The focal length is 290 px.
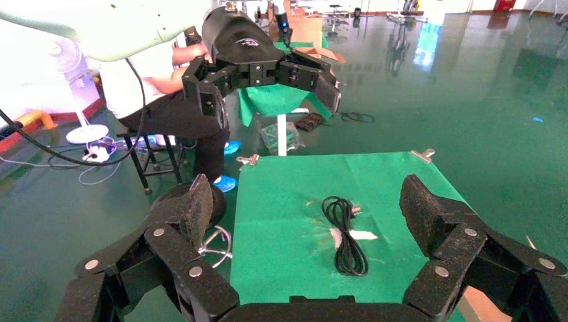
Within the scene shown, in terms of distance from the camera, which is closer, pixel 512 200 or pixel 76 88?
pixel 512 200

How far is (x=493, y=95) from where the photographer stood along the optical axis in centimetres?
326.0

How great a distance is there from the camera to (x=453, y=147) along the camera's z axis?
7.925ft

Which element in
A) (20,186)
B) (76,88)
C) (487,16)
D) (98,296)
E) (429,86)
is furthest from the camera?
(487,16)

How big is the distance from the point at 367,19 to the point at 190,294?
243.39 inches

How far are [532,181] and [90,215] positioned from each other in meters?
3.043

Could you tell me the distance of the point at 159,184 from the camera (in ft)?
7.150

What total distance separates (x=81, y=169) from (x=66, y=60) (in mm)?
939

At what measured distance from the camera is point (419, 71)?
3874 millimetres

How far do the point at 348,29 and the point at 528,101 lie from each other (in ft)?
10.519

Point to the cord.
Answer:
(345, 235)

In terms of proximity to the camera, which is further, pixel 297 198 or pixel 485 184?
pixel 485 184

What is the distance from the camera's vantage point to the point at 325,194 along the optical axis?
2.628 ft

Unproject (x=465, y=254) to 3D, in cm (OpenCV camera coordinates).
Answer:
(5.3, 2.7, 8.5)

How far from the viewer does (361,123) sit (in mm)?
2804

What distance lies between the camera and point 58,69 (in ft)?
7.965

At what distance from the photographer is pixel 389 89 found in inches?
135.18

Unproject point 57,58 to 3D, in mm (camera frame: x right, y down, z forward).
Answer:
(-1893, -874, 2395)
